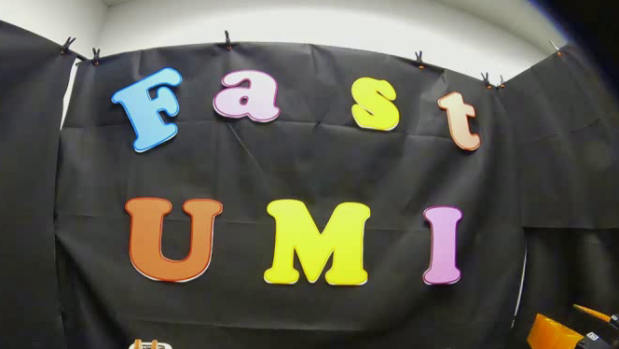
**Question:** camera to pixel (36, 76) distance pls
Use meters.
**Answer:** Roughly 0.668 m

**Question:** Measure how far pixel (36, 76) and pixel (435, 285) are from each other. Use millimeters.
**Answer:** Roughly 1592 mm

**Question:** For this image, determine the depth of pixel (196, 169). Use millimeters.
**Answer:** Roughly 915 mm

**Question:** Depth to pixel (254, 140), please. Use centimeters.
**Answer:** Roughly 97.8 cm

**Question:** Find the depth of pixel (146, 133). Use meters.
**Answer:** Roughly 0.910 m

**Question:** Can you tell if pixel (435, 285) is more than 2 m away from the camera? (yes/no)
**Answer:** No

